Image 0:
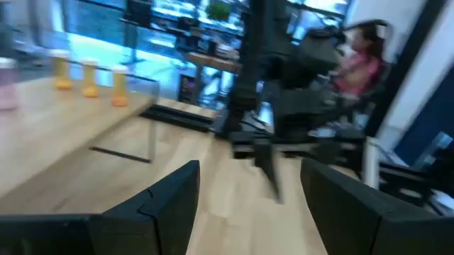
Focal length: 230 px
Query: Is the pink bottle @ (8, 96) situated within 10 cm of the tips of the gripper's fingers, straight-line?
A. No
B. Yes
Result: A
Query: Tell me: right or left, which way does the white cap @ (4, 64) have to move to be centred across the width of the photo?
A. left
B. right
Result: B
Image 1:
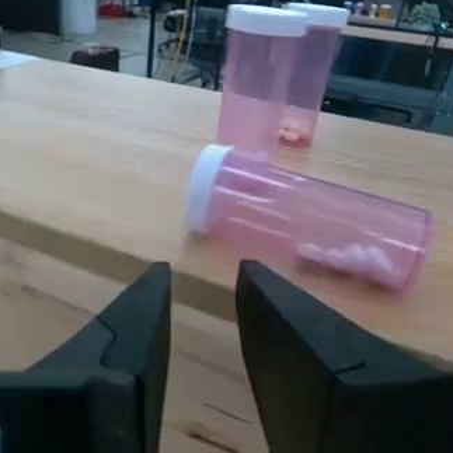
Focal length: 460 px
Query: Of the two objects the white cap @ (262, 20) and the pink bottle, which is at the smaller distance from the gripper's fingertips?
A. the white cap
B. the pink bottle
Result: B
